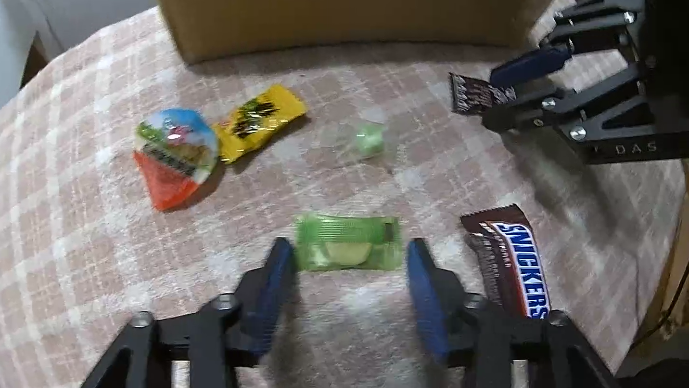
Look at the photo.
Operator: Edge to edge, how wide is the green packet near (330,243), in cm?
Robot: 2.2
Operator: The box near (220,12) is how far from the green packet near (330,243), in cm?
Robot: 12.0
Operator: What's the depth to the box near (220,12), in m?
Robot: 0.119
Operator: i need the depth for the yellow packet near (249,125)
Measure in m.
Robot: 0.131
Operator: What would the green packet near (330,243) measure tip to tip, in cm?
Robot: 4.7
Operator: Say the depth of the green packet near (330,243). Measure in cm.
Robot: 12.5
